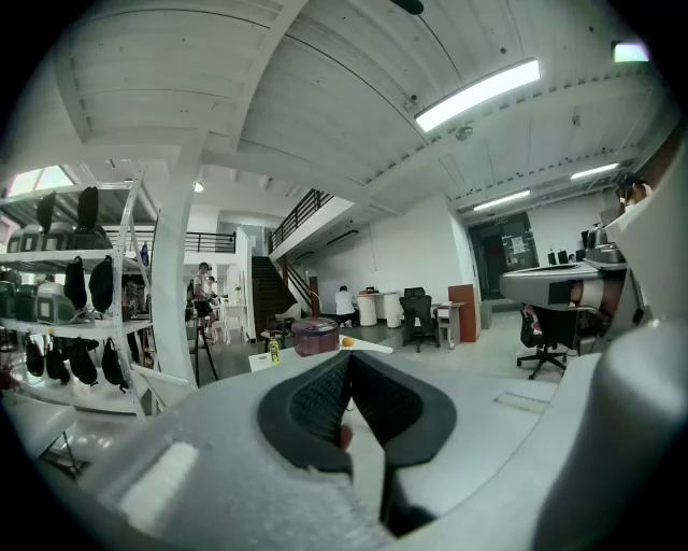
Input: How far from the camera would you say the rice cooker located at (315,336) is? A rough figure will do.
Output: 0.8 m
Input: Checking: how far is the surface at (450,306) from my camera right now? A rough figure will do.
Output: 2.3 m
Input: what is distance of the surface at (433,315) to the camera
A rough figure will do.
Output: 2.6 m
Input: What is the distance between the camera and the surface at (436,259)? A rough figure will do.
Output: 2.8 m
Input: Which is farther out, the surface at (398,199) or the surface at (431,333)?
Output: The surface at (398,199)
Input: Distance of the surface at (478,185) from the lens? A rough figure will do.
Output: 2.5 m
